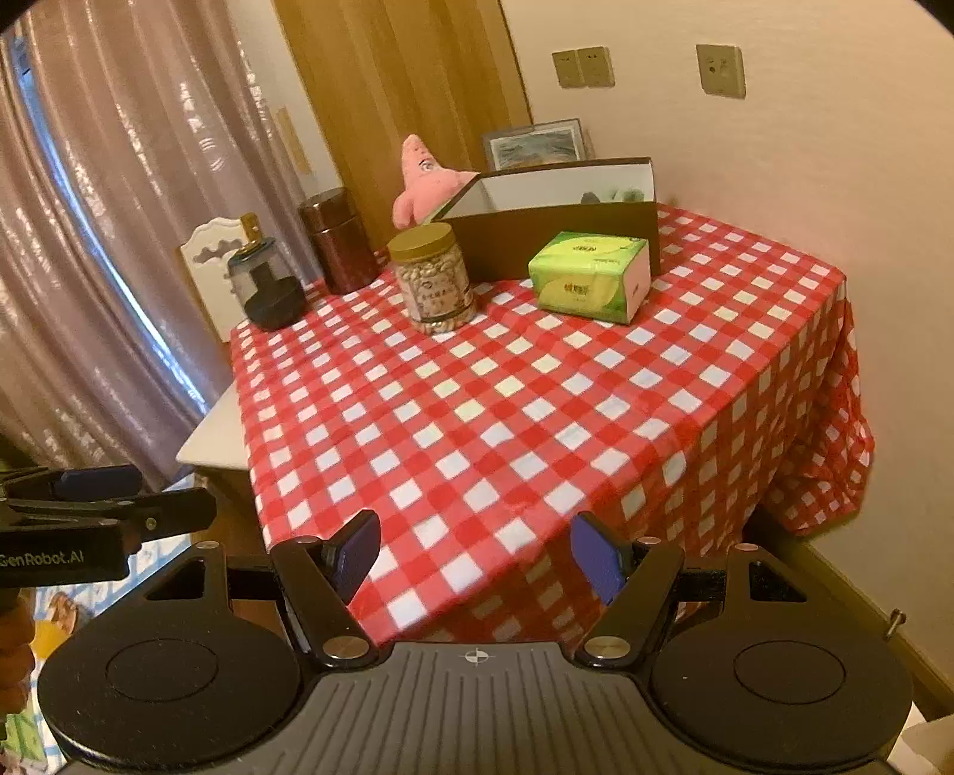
If a robot wrongly reported which side of the green tissue pack the pink star-shaped plush toy is on, what did it report, left or right? Return JSON.
Answer: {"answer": "right"}
Which direction should the green tissue pack be nudged, left or right, to bring it sideways toward the pink star-shaped plush toy in the picture? Return JSON.
Answer: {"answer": "left"}
Does `assert z(the green tissue pack) >= z(the pink star-shaped plush toy)` pass, with z the distance along the camera's optical axis? Return JSON.
Answer: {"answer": "no"}
If depth is the z coordinate along the optical axis, pointing away from the lens, is the depth of the pink star-shaped plush toy lower than that of the green tissue pack? Return JSON.
Answer: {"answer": "no"}
